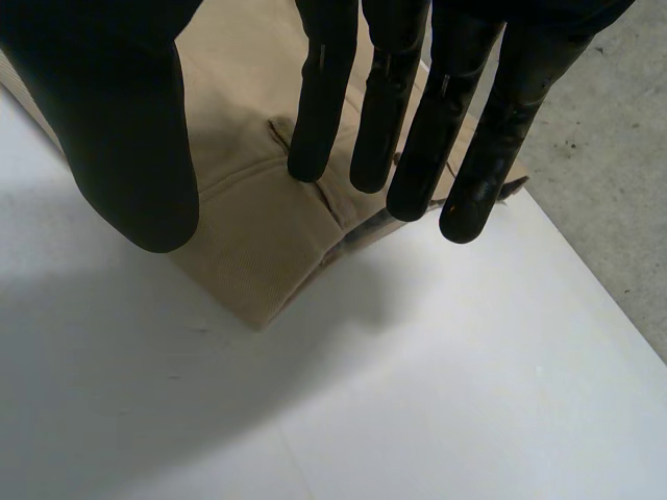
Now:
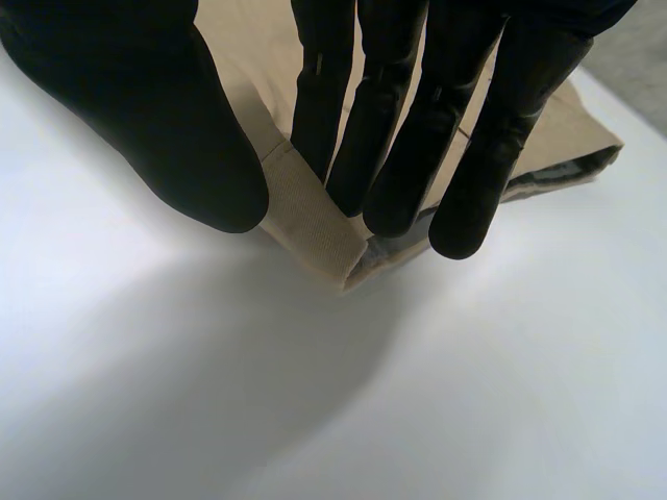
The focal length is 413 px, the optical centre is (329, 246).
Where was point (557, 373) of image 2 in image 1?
[383, 478]
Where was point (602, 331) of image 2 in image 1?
[468, 418]
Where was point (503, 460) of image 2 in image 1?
out of view
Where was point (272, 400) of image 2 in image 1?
out of view
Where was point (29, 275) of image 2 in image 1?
out of view
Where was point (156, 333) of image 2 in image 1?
out of view
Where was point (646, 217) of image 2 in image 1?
[538, 293]
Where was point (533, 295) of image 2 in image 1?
[377, 345]
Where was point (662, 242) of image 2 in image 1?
[552, 322]
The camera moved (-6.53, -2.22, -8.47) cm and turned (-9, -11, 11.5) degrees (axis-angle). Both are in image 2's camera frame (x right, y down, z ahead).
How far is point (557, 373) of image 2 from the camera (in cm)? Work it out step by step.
Same point in image 1: (383, 478)
Lens distortion: small
Corrected for the turn = (383, 478) rotated by (9, 11, -11.5) degrees = (498, 386)
Shift in x = 498 − 557 = -59 px
Pixels from centre = 498 − 329 = 169 px
Depth = (focal length × move right − pixels from centre × move ahead) ÷ shift = (413 × (-6.53) − 169 × (-8.47)) ÷ (-59) = (-2696.89 − (-1431.43)) ÷ (-59) = -1265.46 ÷ (-59) = 21.4 cm
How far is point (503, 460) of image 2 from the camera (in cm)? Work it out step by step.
Same point in image 1: out of view, so can't triangulate
Estimated depth ≈ 17.5 cm
